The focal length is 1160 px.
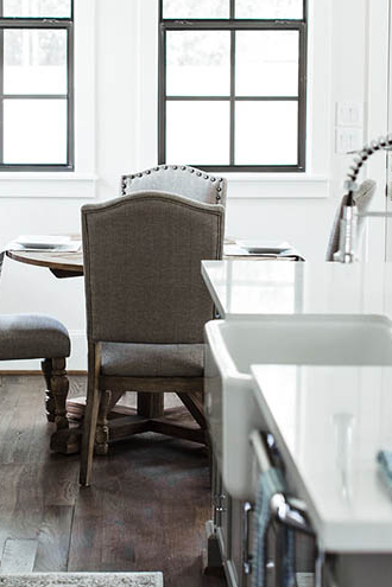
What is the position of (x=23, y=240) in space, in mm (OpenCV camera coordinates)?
(-738, -227, 4944)

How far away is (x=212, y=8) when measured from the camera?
18.9 feet

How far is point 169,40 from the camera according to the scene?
227 inches

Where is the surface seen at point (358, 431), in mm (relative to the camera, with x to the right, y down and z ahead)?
(224, 190, 1649)

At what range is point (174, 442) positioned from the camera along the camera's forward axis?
470 cm

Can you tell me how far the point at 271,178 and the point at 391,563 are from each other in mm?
4396

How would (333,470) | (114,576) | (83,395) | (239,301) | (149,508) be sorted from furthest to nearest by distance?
(83,395), (149,508), (114,576), (239,301), (333,470)

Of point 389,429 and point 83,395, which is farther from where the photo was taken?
point 83,395

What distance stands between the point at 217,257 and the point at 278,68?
215cm

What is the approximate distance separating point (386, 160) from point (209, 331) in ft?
11.6

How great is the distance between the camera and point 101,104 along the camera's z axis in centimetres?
575

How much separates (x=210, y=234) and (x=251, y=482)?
202 centimetres

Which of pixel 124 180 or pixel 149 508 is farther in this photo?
pixel 124 180

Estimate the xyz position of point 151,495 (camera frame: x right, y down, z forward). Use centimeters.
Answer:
(-15, 69, 408)

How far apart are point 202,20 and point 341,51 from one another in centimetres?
71

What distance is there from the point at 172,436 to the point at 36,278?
1.54 metres

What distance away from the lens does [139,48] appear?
5699mm

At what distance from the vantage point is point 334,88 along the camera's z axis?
226 inches

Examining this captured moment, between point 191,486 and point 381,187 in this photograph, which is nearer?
point 191,486

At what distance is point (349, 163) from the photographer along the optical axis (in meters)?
5.81

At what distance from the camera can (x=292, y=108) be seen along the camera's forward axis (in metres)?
5.84

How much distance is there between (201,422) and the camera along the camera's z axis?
453cm

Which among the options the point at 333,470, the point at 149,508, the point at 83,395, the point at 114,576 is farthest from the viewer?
the point at 83,395
